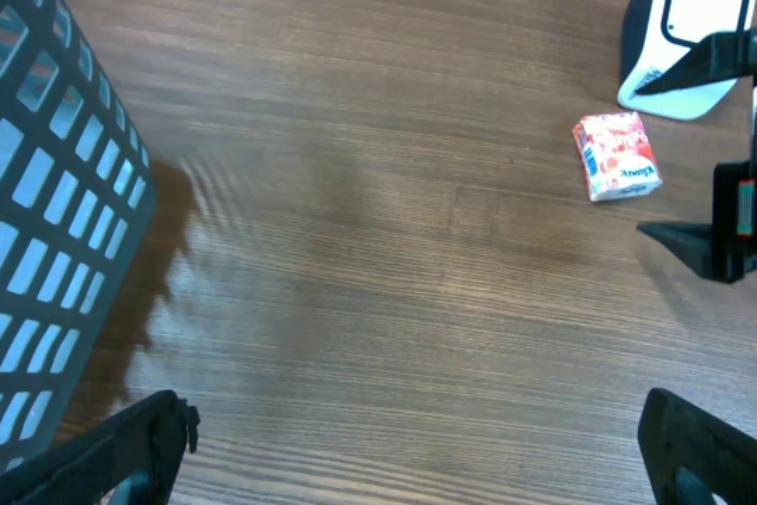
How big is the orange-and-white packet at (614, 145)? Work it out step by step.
Real span ≈ 7.2 cm
Endpoints: (607, 115), (627, 197)
Span in the image = √((627 - 607)² + (197 - 115)²) = 84 px
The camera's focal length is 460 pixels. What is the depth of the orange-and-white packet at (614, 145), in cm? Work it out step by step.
Distance from the camera = focal length × real span / span in the image = 460 × 7.2 / 84 = 39.4 cm
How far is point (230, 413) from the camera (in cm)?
31.2
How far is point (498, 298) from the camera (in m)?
0.36
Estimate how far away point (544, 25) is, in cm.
45.2
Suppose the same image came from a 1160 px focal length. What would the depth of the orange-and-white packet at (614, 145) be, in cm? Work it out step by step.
Distance from the camera = focal length × real span / span in the image = 1160 × 7.2 / 84 = 99.4 cm
